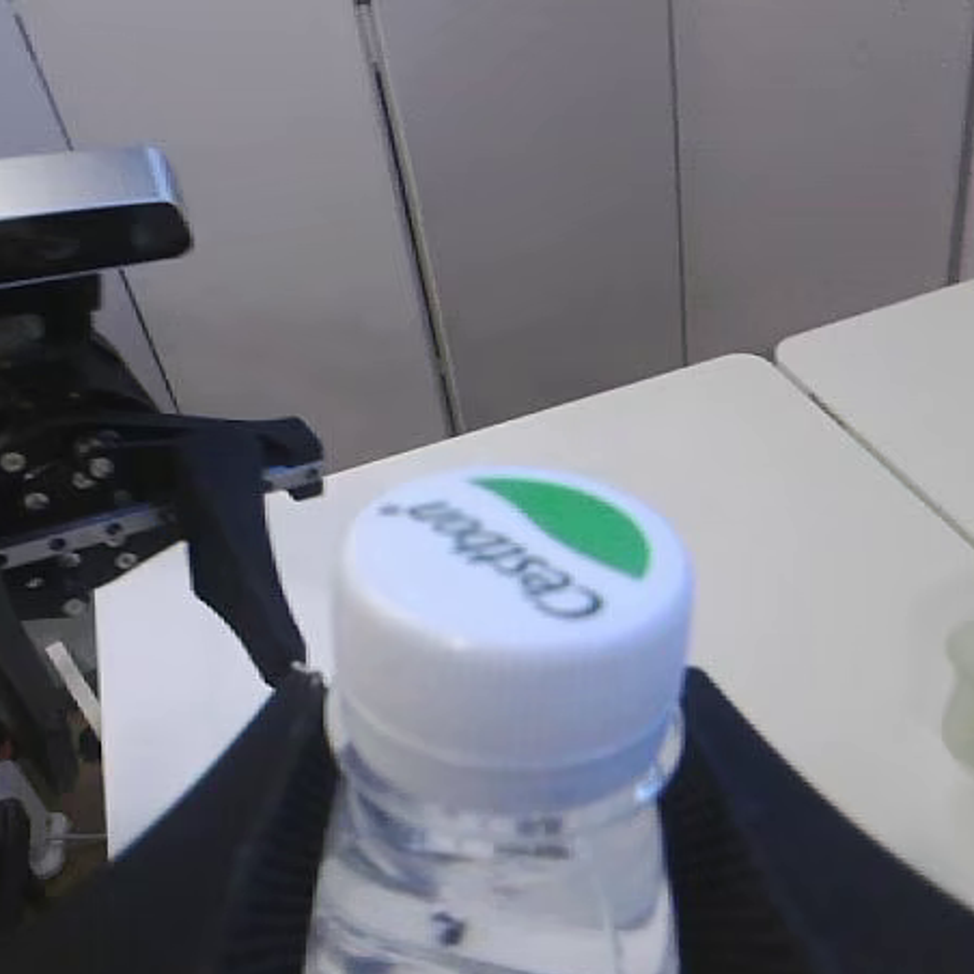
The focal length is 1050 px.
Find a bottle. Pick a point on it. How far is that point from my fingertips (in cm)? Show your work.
Where the fingertips would meet: pixel (487, 698), depth ~ 12.1 cm
Bottle: pixel (462, 824), depth ~ 9.6 cm
Ahead = object depth - fingertip depth = 9.6 - 12.1 = -2.5 cm
Right of the fingertips ~ -0.2 cm
Down from the fingertips ~ 0.6 cm
Distance = sqrt(ahead**2 + right**2 + down**2) = sqrt((-2.5)**2 + (-0.2)**2 + 0.6**2) = 2.6 cm
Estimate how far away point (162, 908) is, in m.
0.07
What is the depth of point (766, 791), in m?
0.09
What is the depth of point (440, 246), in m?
1.42
